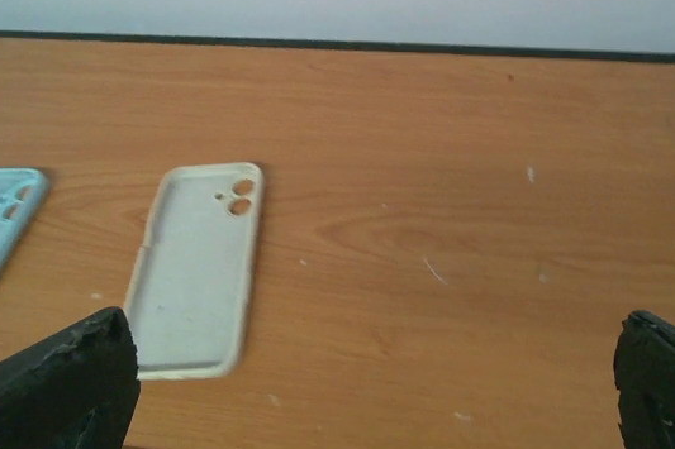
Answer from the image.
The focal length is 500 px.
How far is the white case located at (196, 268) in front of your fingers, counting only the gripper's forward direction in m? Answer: 0.182 m
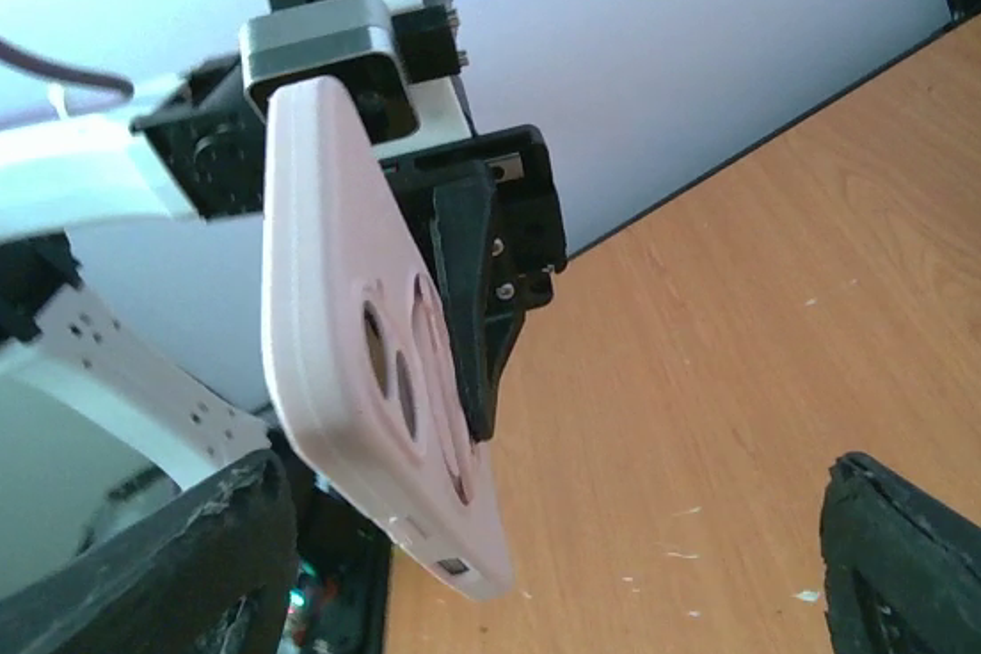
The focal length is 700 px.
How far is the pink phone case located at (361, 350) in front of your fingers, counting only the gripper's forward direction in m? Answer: 0.015 m
